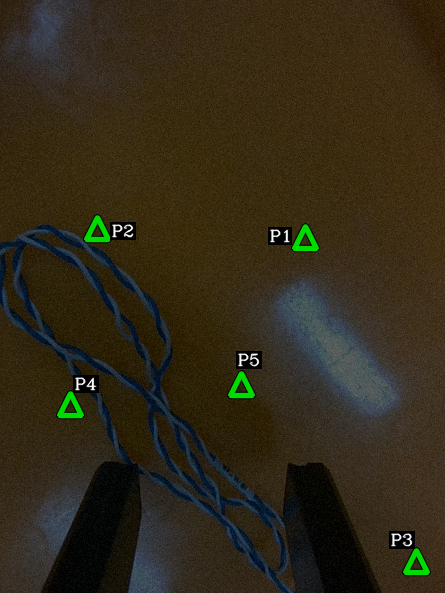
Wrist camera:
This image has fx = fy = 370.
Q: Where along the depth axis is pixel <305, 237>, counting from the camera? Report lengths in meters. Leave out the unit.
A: 0.102
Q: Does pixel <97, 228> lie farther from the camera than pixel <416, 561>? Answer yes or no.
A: No
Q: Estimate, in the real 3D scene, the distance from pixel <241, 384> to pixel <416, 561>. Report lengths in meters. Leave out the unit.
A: 0.103
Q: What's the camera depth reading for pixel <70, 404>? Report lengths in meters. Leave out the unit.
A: 0.104
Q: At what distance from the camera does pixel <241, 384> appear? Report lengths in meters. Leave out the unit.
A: 0.109
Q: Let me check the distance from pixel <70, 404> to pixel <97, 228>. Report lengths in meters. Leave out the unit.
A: 0.050
